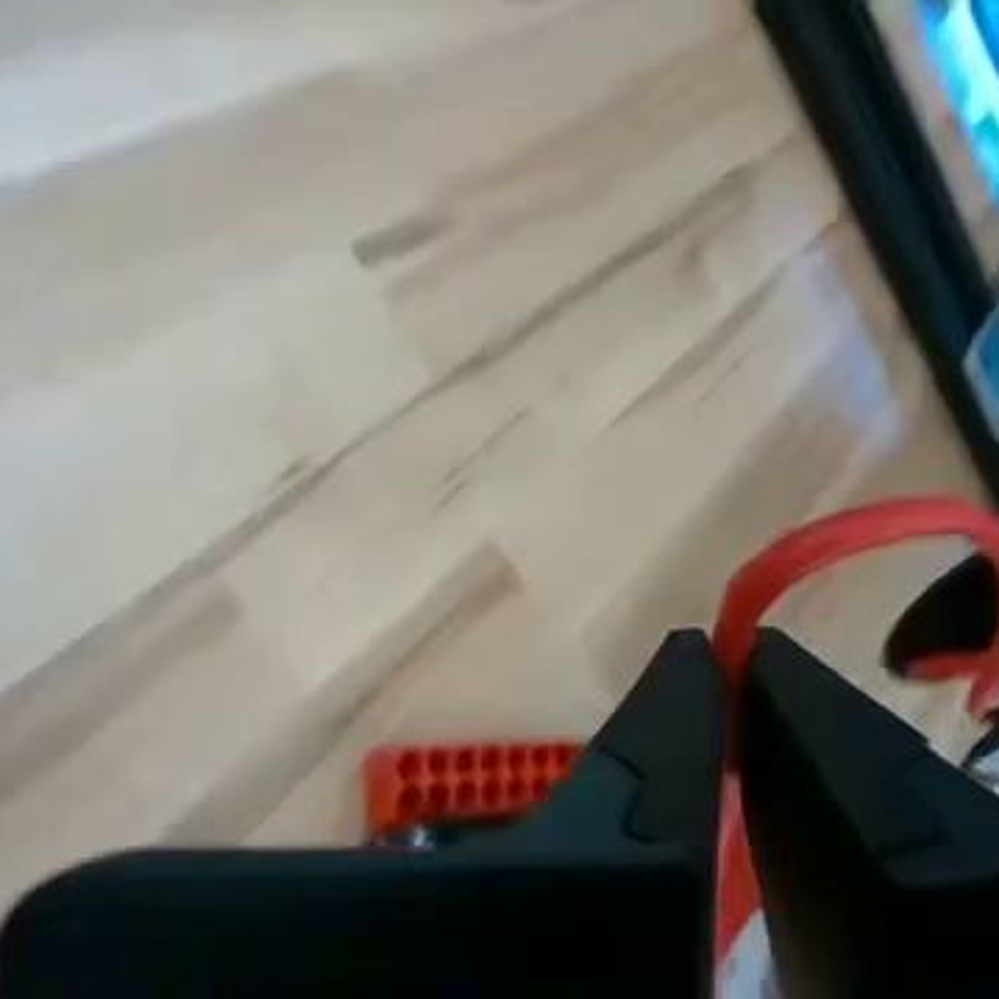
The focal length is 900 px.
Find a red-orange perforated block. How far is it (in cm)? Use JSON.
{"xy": [432, 780], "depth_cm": 22.1}
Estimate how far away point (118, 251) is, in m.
0.205
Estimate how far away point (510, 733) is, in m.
0.258
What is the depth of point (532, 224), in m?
0.295
